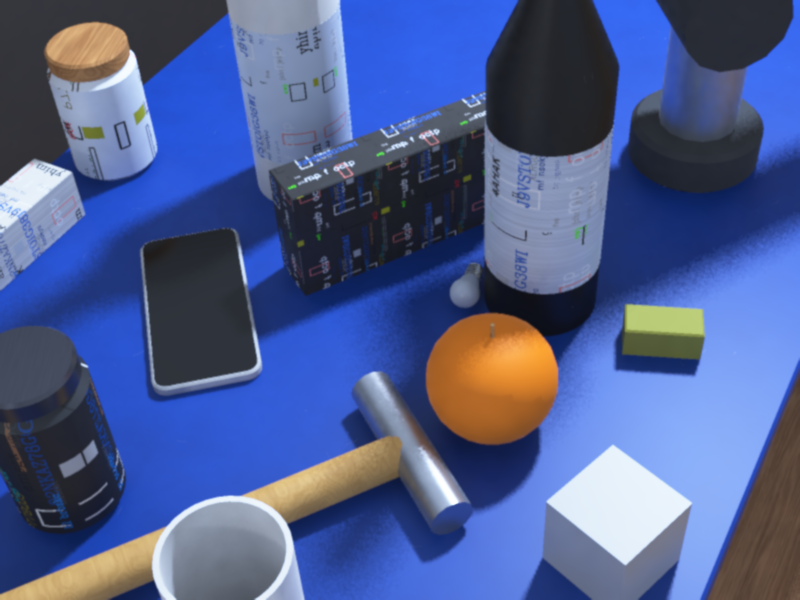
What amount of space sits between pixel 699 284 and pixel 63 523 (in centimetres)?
44.2

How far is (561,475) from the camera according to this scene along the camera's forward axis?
0.686 m

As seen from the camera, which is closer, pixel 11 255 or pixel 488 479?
pixel 488 479

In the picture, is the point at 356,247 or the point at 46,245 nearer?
the point at 356,247

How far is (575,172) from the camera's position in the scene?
670 millimetres

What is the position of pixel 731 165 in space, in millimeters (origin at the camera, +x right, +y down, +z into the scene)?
(242, -98, 842)

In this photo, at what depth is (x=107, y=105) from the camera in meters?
0.851

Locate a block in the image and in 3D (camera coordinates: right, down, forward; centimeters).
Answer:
[663,331], at (16.7, 2.0, 73.2)

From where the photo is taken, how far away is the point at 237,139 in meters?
0.935

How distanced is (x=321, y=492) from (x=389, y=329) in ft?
0.500

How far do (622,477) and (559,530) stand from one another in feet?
0.144

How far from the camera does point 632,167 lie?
2.906 feet

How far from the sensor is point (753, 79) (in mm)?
959

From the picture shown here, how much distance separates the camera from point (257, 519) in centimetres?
56.9

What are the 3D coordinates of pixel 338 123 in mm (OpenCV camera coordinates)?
(-44, -128, 835)

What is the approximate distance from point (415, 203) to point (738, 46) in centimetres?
24.2

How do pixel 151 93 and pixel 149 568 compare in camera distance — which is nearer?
pixel 149 568

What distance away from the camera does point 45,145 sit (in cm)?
135.9
